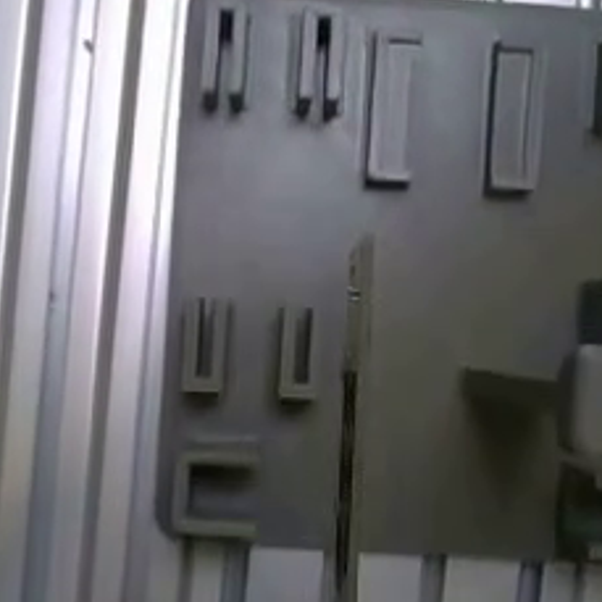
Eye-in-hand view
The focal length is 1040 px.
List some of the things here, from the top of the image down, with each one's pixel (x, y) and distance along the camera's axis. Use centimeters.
1. gray plastic block: [319, 32], 39.5 cm
2. gray plastic block: [224, 56], 39.4 cm
3. gray plastic block: [398, 59], 39.4 cm
4. gray plastic block: [513, 135], 39.6 cm
5. gray plastic block: [206, 324], 39.0 cm
6. gray plastic block: [298, 371], 39.5 cm
7. gray plastic block: [214, 487], 39.5 cm

